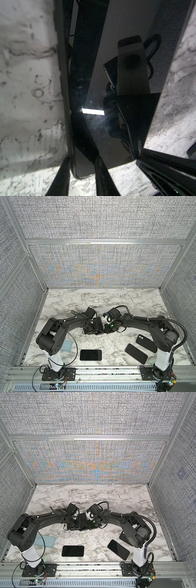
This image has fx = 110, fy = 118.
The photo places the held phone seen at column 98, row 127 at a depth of 8.8 centimeters.
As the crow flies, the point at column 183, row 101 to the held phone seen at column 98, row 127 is 12.7 centimeters.
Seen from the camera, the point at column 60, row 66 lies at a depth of 5.9 centimeters.
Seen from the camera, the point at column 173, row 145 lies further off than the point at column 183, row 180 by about 12.2 centimeters.
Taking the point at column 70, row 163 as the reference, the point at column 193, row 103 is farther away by 8.5 centimeters.
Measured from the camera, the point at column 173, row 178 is 9.7 centimeters away.
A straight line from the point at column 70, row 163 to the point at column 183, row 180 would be 9.0 centimeters long.
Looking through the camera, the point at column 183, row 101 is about 15.7 centimeters away.
